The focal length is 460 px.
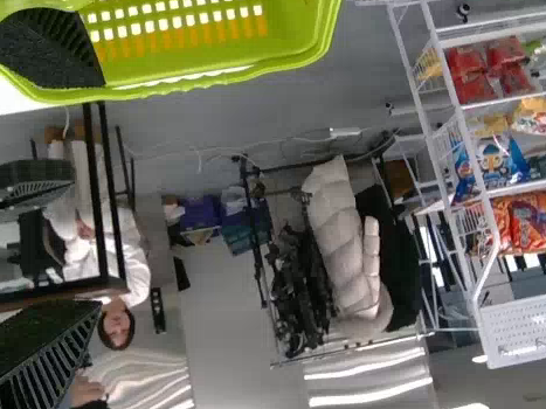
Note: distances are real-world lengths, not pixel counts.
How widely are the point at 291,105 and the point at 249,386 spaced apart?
318.4cm

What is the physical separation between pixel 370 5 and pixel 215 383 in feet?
13.235

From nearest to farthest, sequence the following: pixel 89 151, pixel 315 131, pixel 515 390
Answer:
pixel 89 151 < pixel 315 131 < pixel 515 390

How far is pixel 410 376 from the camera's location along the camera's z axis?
3.704 metres

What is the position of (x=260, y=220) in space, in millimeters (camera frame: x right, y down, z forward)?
(-112, 134, 3962)

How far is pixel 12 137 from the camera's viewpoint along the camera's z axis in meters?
2.493

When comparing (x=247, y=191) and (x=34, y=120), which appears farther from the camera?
(x=247, y=191)

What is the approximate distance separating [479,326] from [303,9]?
144.5 cm

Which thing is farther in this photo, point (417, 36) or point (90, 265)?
point (90, 265)

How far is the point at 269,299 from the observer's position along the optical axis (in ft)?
11.510

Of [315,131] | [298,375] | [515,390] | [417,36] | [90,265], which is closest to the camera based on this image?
[417,36]

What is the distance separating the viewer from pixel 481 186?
1.360m

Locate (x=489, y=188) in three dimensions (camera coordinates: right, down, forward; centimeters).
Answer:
(72.5, -5.3, 155.1)

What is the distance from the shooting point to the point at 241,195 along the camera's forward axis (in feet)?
13.527

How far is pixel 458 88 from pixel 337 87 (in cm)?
113.9

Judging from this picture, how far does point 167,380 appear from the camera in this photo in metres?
3.616

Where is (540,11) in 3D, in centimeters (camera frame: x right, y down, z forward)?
(121.0, -87.6, 206.6)

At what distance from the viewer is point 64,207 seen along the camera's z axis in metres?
2.314

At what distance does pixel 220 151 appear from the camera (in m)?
3.269

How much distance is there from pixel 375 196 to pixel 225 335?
233.0cm

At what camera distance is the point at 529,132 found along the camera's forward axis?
62.39 inches

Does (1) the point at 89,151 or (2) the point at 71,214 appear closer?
(1) the point at 89,151

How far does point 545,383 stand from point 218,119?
5314 mm
